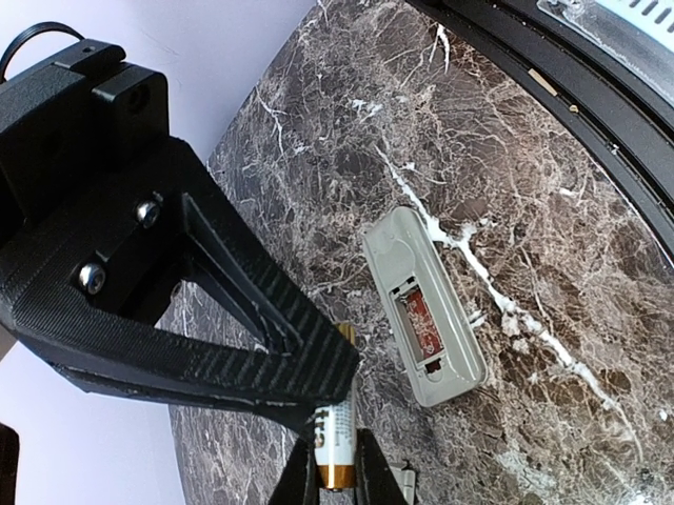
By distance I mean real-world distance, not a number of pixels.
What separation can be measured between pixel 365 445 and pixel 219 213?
69 millimetres

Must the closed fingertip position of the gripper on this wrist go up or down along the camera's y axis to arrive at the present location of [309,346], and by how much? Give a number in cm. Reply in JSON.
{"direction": "up", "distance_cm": 3.3}

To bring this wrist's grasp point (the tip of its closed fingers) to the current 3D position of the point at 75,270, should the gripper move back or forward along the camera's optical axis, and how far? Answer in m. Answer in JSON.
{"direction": "back", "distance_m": 0.030}

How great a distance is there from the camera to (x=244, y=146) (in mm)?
506

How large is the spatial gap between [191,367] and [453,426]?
18.9cm

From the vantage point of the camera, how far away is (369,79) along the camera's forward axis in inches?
12.59

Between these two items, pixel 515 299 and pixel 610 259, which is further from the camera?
pixel 515 299

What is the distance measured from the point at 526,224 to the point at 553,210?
0.019 meters

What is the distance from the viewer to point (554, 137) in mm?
180

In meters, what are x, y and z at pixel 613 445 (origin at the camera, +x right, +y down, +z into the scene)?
(0.145, 0.097, 0.125)

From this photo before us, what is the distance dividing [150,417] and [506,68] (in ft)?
2.425

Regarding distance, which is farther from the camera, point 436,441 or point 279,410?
point 436,441

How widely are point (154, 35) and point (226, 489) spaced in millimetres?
686

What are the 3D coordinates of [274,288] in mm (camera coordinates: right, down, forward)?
(-13, 8, 86)

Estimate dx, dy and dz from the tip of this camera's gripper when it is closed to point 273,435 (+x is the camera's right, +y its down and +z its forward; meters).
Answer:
(-0.059, 0.130, 0.242)

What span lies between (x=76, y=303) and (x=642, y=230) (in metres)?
0.226

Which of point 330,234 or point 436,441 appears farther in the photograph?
point 330,234

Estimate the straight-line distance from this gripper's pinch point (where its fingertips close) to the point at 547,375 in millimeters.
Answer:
137

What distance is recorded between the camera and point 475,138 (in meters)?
0.224

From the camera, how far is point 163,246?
8.8 centimetres

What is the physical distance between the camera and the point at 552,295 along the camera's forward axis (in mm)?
171

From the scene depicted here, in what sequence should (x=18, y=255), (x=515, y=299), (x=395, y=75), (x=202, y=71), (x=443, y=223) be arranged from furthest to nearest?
(x=202, y=71)
(x=395, y=75)
(x=443, y=223)
(x=515, y=299)
(x=18, y=255)

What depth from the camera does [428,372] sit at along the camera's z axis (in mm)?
200

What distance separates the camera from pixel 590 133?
0.535ft

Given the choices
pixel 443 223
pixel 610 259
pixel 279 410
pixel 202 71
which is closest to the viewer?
pixel 279 410

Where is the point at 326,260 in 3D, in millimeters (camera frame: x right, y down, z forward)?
(-1, 6, 318)

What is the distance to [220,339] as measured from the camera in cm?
45.2
